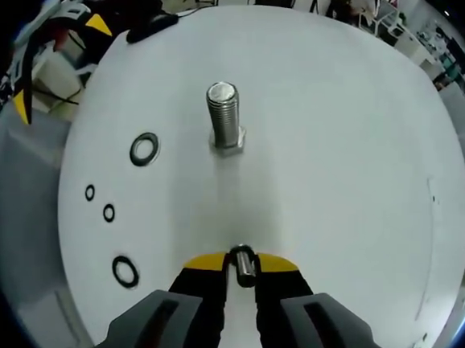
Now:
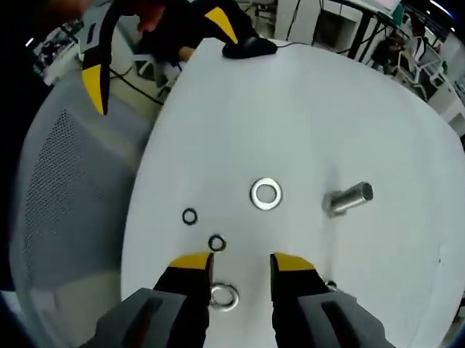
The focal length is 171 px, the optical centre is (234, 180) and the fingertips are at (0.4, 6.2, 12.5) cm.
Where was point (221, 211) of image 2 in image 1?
[110, 179]
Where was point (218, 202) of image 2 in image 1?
[107, 171]
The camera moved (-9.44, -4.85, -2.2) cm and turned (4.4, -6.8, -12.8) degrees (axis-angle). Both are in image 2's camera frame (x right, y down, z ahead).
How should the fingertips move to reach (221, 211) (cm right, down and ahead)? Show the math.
Same point in image 1: (110, 179)
Lens distortion: too large to triangulate
Depth by eye ≈ 17.9 cm
Right of the camera = (x - centre x) × depth / focal length = (221 - 234) × 17.9 / 171 = -1.4 cm
Down from the camera = (y - centre y) × depth / focal length = (211 - 180) × 17.9 / 171 = 3.2 cm
Offset = (right, down, depth) - fingertips = (-1.4, 3.2, 17.9) - (0.4, 6.2, 12.5) = (-1.8, -3.0, 5.4) cm
Between the fingers? no
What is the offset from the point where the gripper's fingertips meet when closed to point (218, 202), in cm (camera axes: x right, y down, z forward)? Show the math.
Same point in image 1: (107, 171)
Lens distortion: too large to triangulate
Depth by eye ≈ 18.2 cm
Right of the camera = (x - centre x) × depth / focal length = (218 - 234) × 18.2 / 171 = -1.7 cm
Down from the camera = (y - centre y) × depth / focal length = (202 - 180) × 18.2 / 171 = 2.3 cm
Offset = (right, down, depth) - fingertips = (-1.7, 2.3, 18.2) - (0.4, 6.2, 12.5) = (-2.1, -3.9, 5.7) cm
Between the fingers? no
